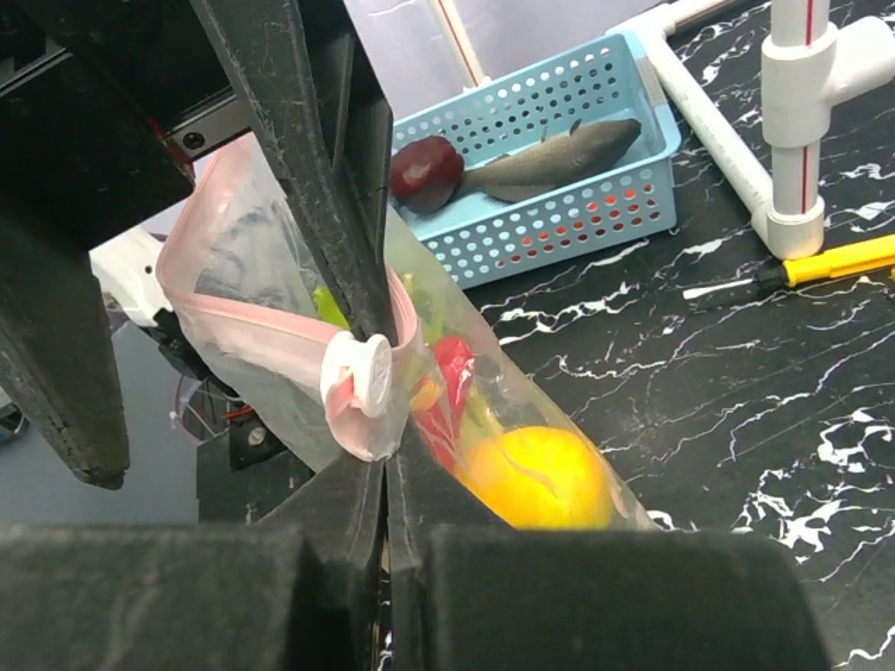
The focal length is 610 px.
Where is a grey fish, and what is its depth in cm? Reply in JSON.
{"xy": [579, 154], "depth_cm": 56.4}
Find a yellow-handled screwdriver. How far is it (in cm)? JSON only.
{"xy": [880, 252], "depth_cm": 39.6}
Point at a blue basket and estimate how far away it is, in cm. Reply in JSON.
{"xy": [490, 238], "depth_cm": 52.1}
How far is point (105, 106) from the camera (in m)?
0.147
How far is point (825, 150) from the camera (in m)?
0.484
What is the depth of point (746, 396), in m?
0.397
